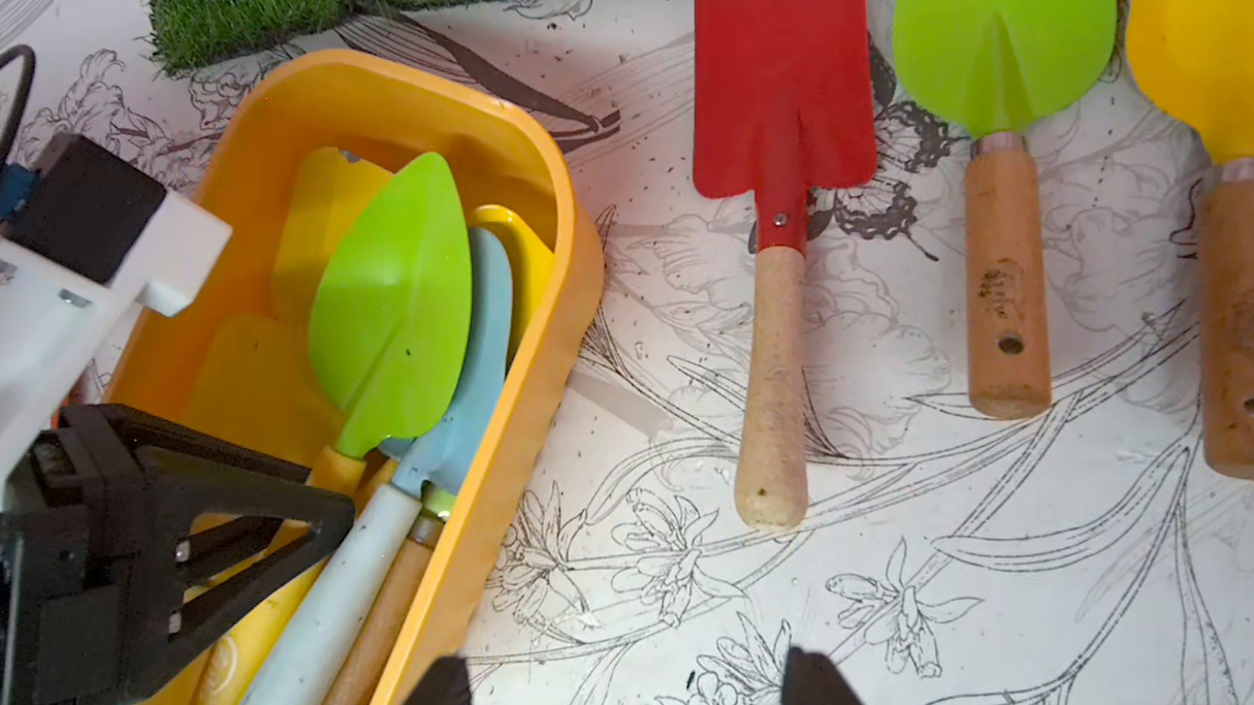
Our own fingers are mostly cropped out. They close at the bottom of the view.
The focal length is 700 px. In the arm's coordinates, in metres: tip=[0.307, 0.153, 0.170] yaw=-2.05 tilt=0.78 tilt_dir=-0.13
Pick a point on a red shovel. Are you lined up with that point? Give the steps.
Red shovel: pixel (780, 69)
Spot straight below the gripper: (776, 580)
Error right in the image: about 0.012 m
Error up in the image: about 0.173 m
Image right, in the arm's axes = (cos(yaw), sin(yaw)) = (cos(-2.05), sin(-2.05)) = (-0.461, -0.887)
Image up, in the arm's axes = (-sin(yaw), cos(yaw)) = (0.887, -0.461)
Move = error right * image right + error up * image up = 0.012 * (-0.461, -0.887) + 0.173 * (0.887, -0.461) = (0.148, -0.090) m
Target = tip + move = (0.307, 0.153) + (0.148, -0.090) = (0.455, 0.063) m
Length of the move = sqrt(0.148^2 + (-0.090)^2) = 0.173 m
Lined up (within 0.02 m)? 0.173 >= 0.02, so no
